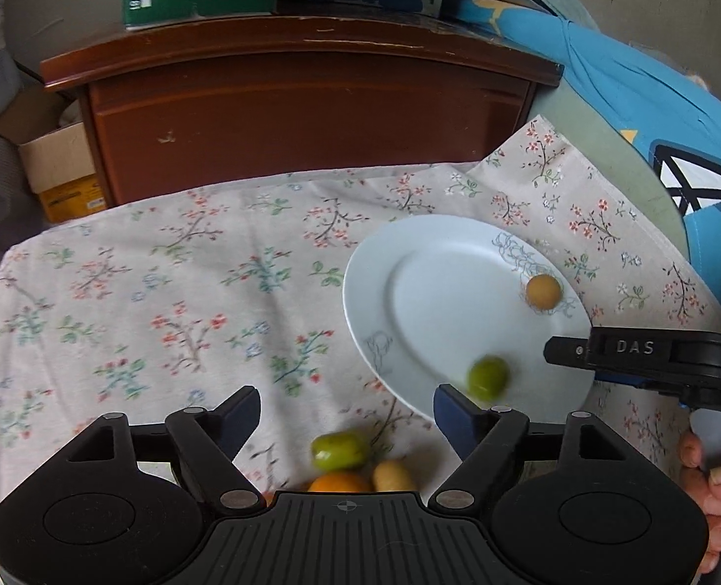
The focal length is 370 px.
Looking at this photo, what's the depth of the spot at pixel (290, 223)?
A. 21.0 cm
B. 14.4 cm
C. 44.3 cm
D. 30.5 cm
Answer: D.
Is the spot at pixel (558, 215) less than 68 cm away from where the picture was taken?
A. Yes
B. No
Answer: A.
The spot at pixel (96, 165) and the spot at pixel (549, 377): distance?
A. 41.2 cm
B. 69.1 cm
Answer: A.
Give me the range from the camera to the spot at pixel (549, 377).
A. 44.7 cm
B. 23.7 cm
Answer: B.
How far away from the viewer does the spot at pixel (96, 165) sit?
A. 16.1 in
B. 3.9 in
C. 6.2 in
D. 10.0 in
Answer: D.
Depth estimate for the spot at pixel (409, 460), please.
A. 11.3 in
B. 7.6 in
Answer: B.
